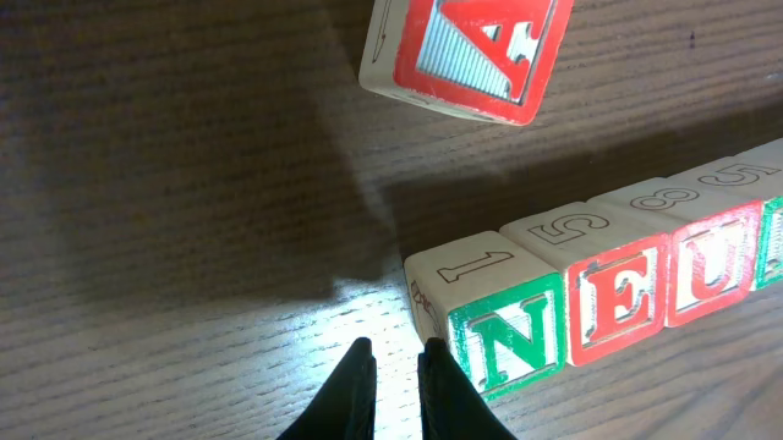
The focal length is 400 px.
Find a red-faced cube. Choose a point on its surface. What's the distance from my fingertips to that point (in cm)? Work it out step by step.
Where the fingertips would meet: pixel (390, 361), depth ≈ 9.5 cm
Red-faced cube: pixel (607, 252), depth ≈ 9.3 cm
Forward = object depth - fingertip depth = 9.3 - 9.5 = -0.2 cm
Right of the fingertips ≈ 5.1 cm
Down from the fingertips ≈ -2.6 cm
Straight-line distance = √(forward² + right² + down²) = √((-0.2)² + 5.1² + (-2.6)²) = 5.7 cm
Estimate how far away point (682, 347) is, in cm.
16.0
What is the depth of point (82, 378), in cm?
9.6
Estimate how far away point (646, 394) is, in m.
0.162
